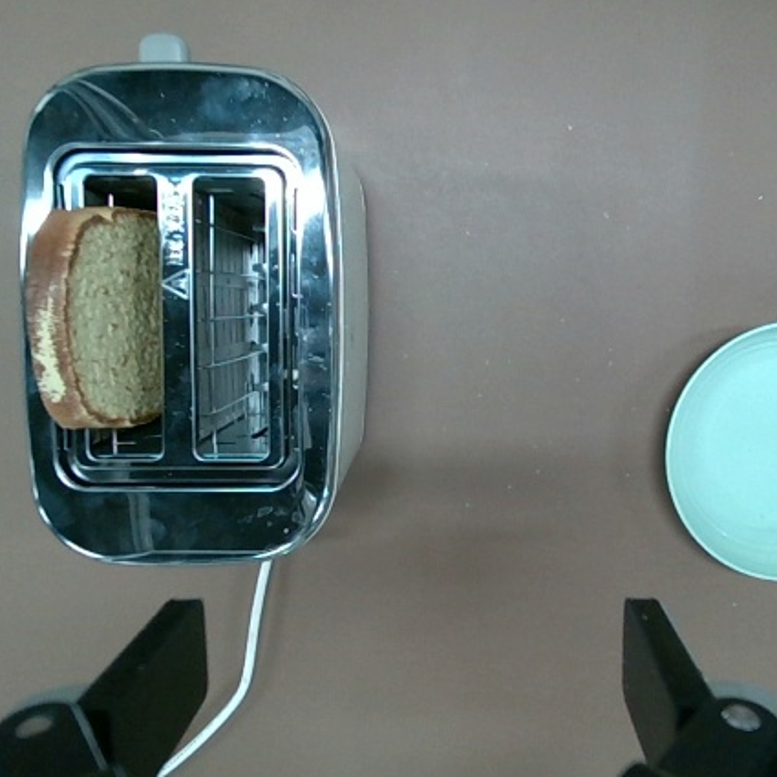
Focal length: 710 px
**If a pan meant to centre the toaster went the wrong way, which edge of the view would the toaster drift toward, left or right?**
left

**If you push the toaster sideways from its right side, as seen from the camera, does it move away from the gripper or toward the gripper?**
away from the gripper

